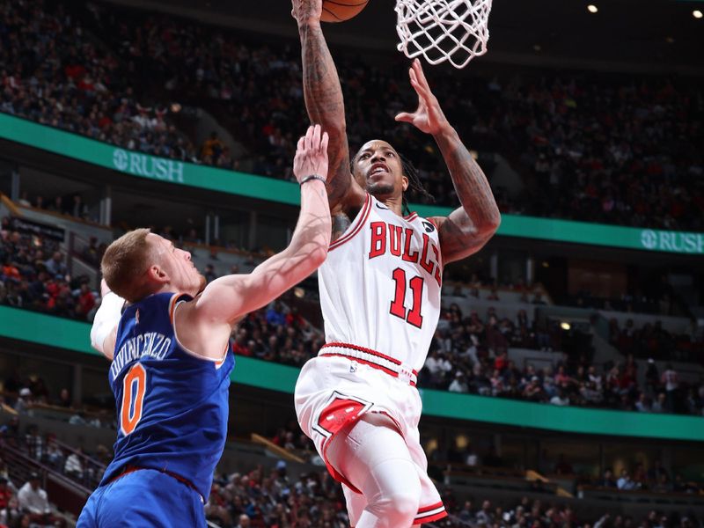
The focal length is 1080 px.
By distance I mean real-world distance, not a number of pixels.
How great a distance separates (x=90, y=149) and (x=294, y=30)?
11.4 meters

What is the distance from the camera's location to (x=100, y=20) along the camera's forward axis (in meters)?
32.2

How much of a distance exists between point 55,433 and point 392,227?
51.3 ft

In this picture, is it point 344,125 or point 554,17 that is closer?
point 344,125

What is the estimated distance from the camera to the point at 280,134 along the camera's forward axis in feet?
105

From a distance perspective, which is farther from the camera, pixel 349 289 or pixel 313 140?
pixel 349 289

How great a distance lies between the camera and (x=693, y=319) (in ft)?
107

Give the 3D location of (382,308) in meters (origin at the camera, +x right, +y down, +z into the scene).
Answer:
(0.16, 0.23, 5.68)

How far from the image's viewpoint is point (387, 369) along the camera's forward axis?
18.3ft

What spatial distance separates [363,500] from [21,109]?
73.7 ft

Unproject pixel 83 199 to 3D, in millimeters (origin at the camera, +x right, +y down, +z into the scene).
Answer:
(-7420, -1785, 29922)

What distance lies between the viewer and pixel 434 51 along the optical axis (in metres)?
33.8

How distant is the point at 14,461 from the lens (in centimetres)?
1694

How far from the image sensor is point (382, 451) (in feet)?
17.0

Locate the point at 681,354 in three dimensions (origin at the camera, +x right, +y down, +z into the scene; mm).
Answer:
(9252, 2532, 30438)

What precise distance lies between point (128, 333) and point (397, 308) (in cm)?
172

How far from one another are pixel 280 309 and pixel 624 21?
53.4 ft

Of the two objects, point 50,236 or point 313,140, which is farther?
point 50,236

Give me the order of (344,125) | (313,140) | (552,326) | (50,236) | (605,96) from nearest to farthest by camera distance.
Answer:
(313,140) < (344,125) < (50,236) < (552,326) < (605,96)

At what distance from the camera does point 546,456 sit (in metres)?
30.8

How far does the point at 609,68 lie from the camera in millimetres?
38156

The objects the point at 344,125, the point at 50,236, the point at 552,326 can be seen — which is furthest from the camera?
the point at 552,326

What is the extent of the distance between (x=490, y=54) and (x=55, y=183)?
16.4 m
